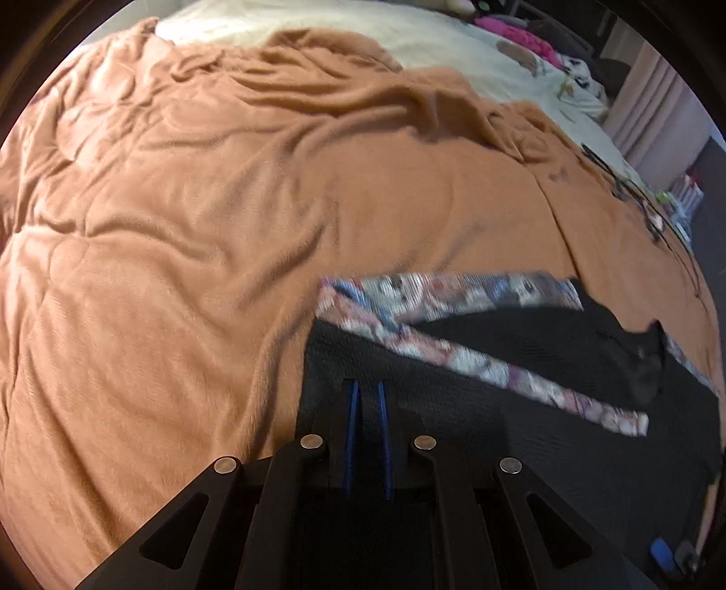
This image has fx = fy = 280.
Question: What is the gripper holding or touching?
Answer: Its jaws are open and hold nothing, though they may be touching the black fabric beneath them.

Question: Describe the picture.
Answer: A black gripper is above a black garment with patterned trim, laid on a rumpled orange-tan blanket, with pale bedding and some clutter behind it.

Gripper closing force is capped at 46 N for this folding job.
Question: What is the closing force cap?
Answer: The closing force is capped at 46 N.

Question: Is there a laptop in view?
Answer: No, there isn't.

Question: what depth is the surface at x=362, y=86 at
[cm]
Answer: about 16.5 cm

